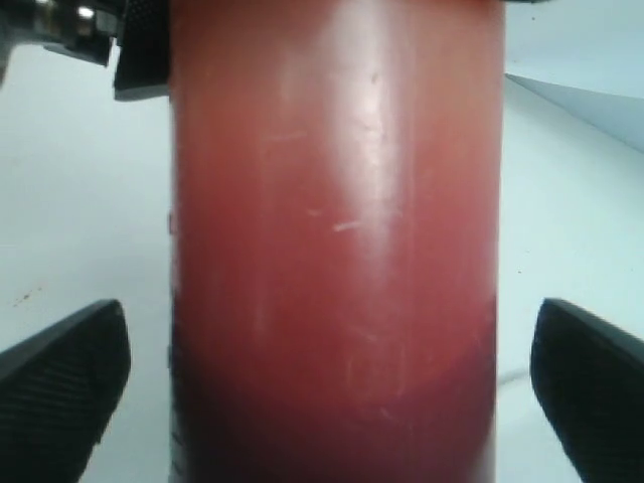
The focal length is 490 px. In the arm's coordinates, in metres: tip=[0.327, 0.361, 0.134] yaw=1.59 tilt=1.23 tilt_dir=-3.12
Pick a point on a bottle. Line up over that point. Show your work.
Bottle: pixel (337, 231)
Spot straight below the gripper: (327, 360)
Error right in the image ≈ 0.001 m
Error up in the image ≈ -0.011 m, after correcting for the viewing angle (in raw pixels, the point is above the landing spot)
Image right, in the arm's axes = (cos(yaw), sin(yaw)) = (cos(1.59), sin(1.59)) = (-0.019, 1.000)
Image up, in the arm's axes = (-sin(yaw), cos(yaw)) = (-1.000, -0.019)
Move = error right × image right + error up × image up = 0.001 × (-0.019, 1.000) + (-0.011) × (-1.000, -0.019) = (0.011, 0.001) m
New position = tip + move = (0.327, 0.361) + (0.011, 0.001) = (0.338, 0.362) m
Distance to move = √(0.011² + 0.001²) = 0.011 m
Already lined up (within 0.02 m)? 0.011 < 0.02, so yes
